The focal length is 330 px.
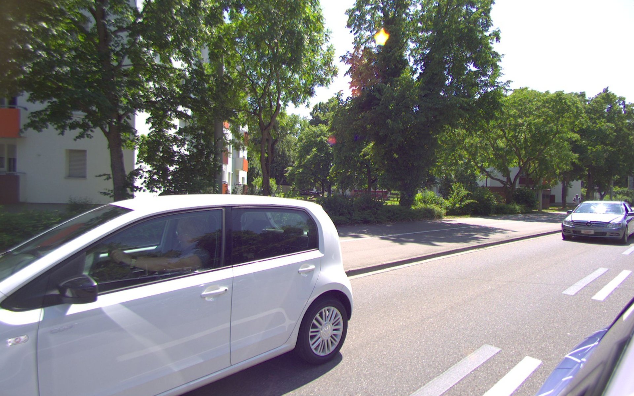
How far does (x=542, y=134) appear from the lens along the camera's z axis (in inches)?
999

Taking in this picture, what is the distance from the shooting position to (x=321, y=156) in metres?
51.2

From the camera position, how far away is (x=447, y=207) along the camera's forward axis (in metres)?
20.8

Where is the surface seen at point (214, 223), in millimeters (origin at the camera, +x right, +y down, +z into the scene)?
(-768, 219, 2566)

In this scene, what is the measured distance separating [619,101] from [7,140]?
190ft

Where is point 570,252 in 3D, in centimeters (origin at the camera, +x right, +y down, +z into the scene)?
(708, 153, 900)

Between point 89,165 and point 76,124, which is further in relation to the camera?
point 89,165

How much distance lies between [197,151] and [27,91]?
4639mm

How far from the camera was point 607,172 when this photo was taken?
132 feet

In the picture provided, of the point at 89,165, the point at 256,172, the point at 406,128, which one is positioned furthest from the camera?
the point at 256,172

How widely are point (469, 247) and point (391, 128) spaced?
6614 millimetres

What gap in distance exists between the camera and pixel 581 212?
41.5 feet

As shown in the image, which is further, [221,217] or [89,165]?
[89,165]

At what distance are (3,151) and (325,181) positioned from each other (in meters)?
40.2

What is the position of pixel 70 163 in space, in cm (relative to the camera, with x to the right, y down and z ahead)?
(-1056, -129, 1429)

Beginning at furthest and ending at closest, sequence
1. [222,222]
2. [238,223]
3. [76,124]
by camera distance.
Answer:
[76,124] > [238,223] > [222,222]

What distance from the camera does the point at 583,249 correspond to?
9.33m

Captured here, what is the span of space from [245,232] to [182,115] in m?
7.66

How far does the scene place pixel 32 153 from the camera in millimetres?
14037

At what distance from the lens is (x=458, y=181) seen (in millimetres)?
22331

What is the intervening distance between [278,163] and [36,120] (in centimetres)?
5989

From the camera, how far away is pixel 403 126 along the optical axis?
14081 mm

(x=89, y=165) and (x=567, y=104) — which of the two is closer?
(x=89, y=165)
